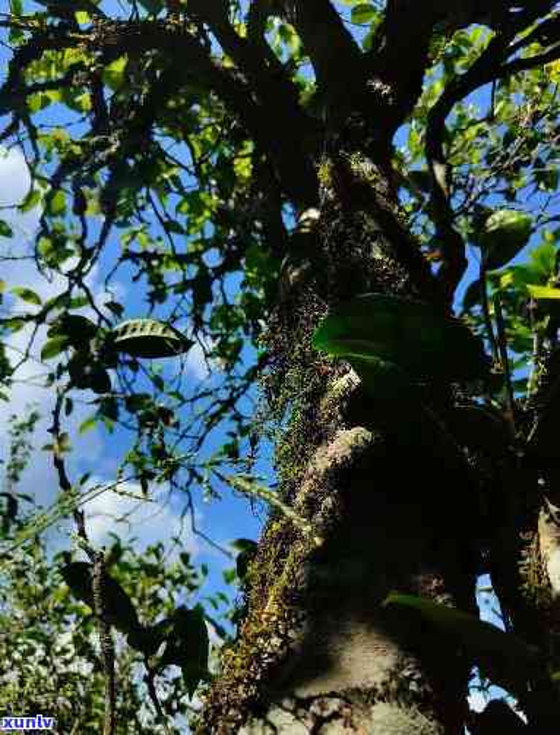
The distance between the camera and the large green leaf at x=401, y=340 comes out to 61.0 centimeters.
The distance between the camera and the spot at x=373, y=186 comes out to 90.2 centimeters.
The distance between the camera and the spot at x=535, y=461 comes out to 67.9 centimeters.
The distance between the camera and the spot at x=420, y=341 comes out to 61.3 centimeters.
The distance between the camera and the spot at x=369, y=589 comes out to 58.2 centimeters.
The large green leaf at x=401, y=340 lies at a distance from the spot at x=373, y=186 of about 32.7 centimeters.
The spot at x=535, y=461 and the spot at x=369, y=589 are 17.0 centimeters apart.
